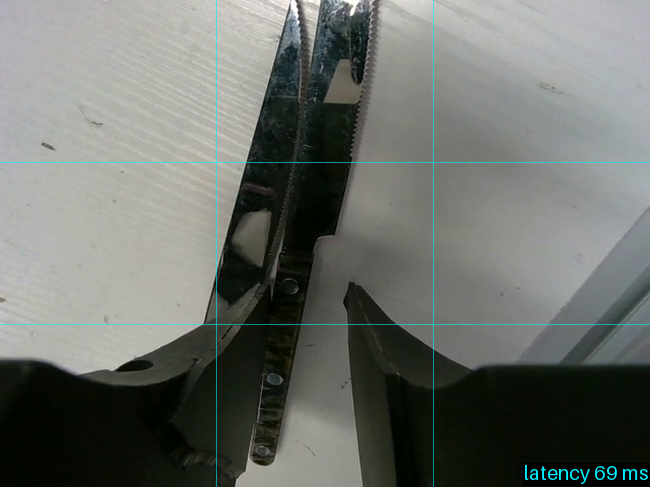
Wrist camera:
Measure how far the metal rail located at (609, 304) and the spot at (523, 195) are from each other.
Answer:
About 59 mm
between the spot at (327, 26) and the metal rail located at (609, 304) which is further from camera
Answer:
The metal rail located at (609, 304)
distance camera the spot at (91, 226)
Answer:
About 151 mm
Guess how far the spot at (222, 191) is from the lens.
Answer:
About 139 mm
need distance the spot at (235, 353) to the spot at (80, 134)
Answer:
About 99 mm
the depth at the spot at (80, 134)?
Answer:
About 134 mm
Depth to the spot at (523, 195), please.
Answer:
About 128 mm
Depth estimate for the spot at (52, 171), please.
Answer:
About 142 mm
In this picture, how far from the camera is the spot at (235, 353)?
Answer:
About 92 mm
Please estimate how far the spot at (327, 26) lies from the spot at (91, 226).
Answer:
About 112 mm
